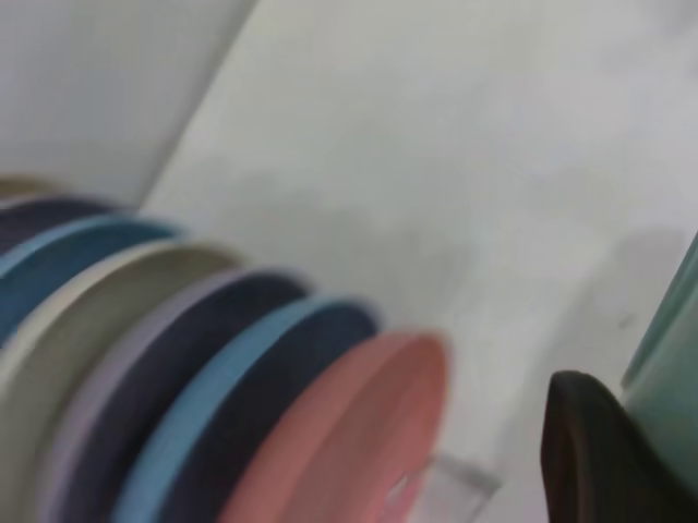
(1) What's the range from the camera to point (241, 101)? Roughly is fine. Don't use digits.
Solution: Twenty-one inches
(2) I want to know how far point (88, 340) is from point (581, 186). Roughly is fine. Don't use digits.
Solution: Thirteen inches
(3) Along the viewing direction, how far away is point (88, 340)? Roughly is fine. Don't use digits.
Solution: Eleven inches
